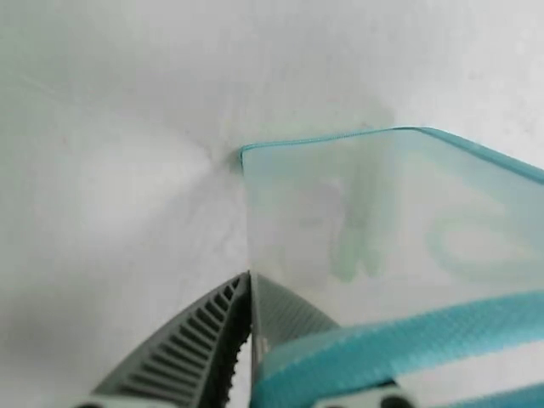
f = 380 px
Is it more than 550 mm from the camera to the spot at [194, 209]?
no

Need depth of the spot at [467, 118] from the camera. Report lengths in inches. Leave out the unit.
11.2

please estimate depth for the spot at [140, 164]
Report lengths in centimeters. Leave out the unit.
27.5

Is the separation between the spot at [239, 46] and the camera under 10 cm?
no

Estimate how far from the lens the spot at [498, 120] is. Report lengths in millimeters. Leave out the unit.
286

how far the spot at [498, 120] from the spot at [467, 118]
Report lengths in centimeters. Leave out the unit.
2.4

